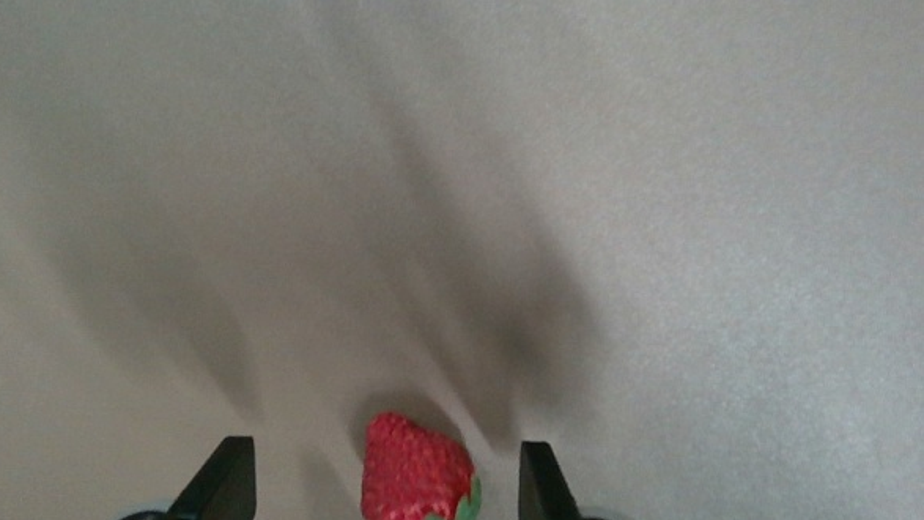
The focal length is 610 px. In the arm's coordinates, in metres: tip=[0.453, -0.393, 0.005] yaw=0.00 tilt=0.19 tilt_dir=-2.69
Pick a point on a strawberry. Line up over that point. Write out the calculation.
Strawberry: at (416, 479)
Where the gripper would land: (387, 488)
Gap right in the image ≈ 0.009 m
Gap up in the image ≈ 0.007 m
Image right, in the arm's axes = (cos(yaw), sin(yaw)) = (cos(0.00), sin(0.00)) = (1.000, 0.000)
Image up, in the arm's axes = (-sin(yaw), cos(yaw)) = (0.000, 1.000)
Move = gap right · image right + gap up · image up = 0.009 · (1.000, 0.000) + 0.007 · (0.000, 1.000) = (0.009, 0.007) m
Goal = tip + move = (0.453, -0.393) + (0.009, 0.007) = (0.462, -0.386) m
Distance to move = √(0.009² + 0.007²) = 0.011 m
Lined up already (within 0.02 m)? 0.011 < 0.02, so yes
